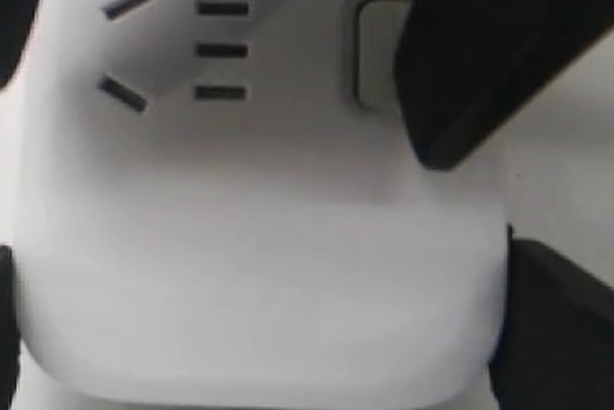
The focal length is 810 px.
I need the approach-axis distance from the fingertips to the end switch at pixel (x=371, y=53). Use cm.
around 0.9 cm

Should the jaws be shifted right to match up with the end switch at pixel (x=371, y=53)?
yes

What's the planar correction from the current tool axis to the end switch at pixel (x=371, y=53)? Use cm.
1.5 cm right; 4.0 cm up

